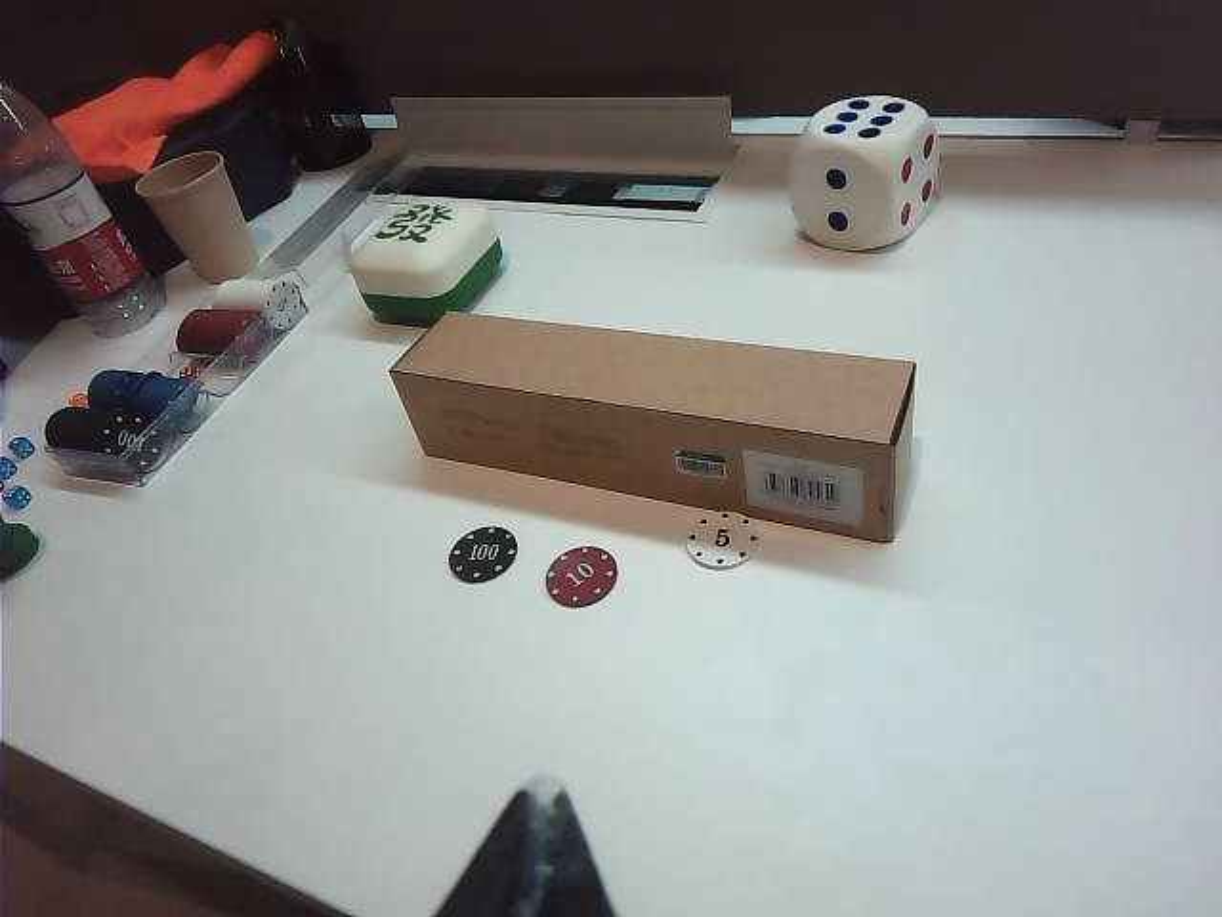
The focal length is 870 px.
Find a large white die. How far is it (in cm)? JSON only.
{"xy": [863, 172], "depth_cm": 59.1}
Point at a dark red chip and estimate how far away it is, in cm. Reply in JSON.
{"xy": [583, 574], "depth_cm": 45.8}
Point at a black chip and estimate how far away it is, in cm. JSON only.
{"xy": [482, 554], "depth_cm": 48.2}
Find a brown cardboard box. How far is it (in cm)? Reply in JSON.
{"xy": [795, 438], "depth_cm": 41.8}
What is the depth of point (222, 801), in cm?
40.1
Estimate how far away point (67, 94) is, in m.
1.07
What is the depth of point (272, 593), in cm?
49.2
